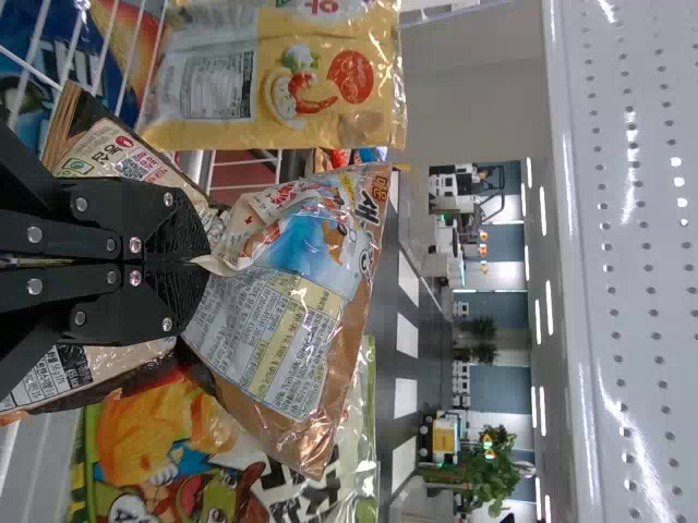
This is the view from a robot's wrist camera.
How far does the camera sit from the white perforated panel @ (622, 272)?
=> 0.304 m.
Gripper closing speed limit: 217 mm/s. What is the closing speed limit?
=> The gripper's closing speed limit is 217 mm/s.
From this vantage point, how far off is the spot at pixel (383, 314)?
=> 4.856 m.
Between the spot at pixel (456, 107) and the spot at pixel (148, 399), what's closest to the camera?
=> The spot at pixel (148, 399).
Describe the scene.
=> A black gripper holds a shiny snack-style packet in front of a wire rack of other colourful packages. The view is turned sideways, with a white perforated panel on the right. Behind is a large room with plants, strip lights and a dark floor with pale rectangles.
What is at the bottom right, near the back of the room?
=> a green leafy plant
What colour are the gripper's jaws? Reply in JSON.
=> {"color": "black"}
